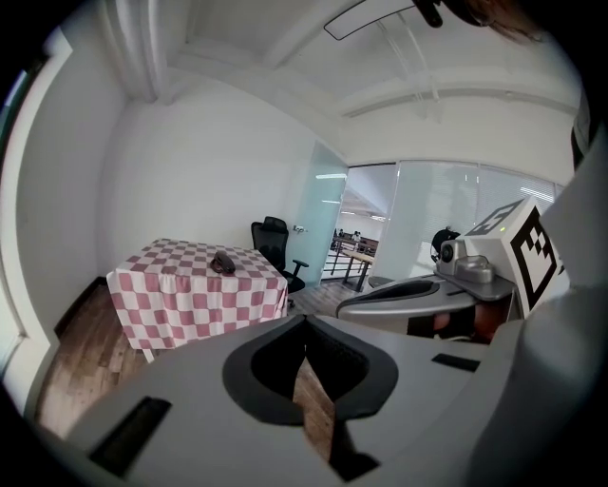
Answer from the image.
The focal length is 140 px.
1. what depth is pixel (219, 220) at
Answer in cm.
The camera is 147.2 centimetres from pixel (219, 220).
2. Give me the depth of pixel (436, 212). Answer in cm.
138.9 centimetres.
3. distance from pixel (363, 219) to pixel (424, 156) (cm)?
Just about 184.0 centimetres.
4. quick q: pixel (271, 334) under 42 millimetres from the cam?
No
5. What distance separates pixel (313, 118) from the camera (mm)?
Roughly 1953 millimetres from the viewpoint.
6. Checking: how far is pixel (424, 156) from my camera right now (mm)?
Its depth is about 1463 millimetres.
